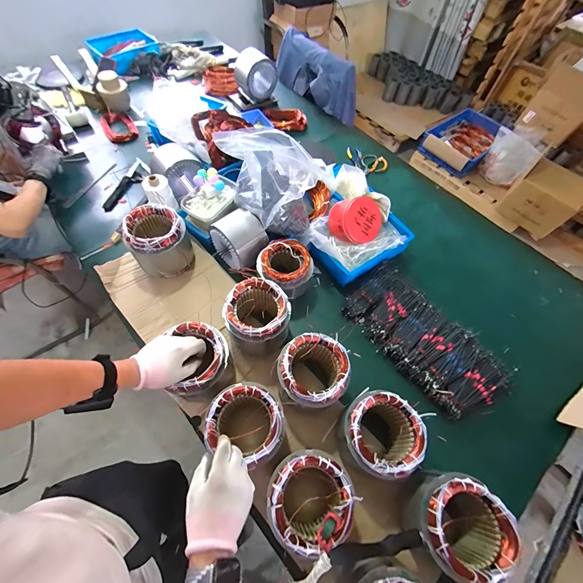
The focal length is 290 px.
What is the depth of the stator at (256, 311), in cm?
71.7
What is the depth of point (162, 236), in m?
0.745
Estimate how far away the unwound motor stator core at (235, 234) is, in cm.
81.3
